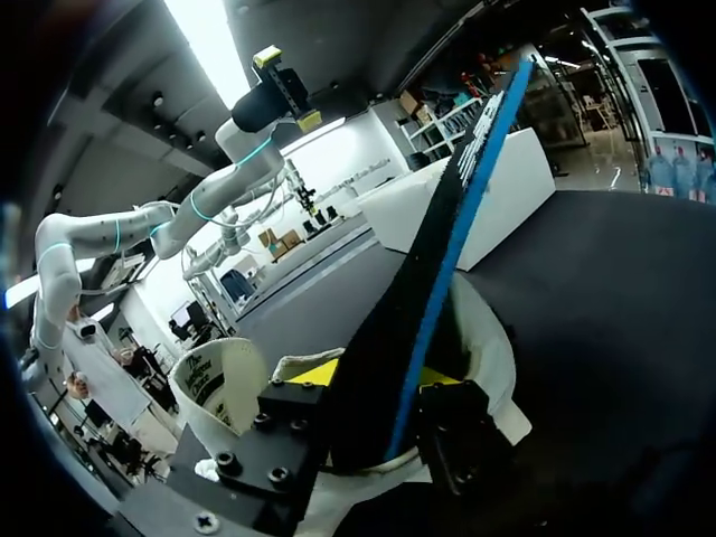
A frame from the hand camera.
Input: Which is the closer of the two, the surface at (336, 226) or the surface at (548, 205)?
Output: The surface at (548, 205).
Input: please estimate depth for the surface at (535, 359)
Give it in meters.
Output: 0.15 m.
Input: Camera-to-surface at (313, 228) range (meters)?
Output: 3.89 m.
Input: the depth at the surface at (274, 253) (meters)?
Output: 4.08 m.
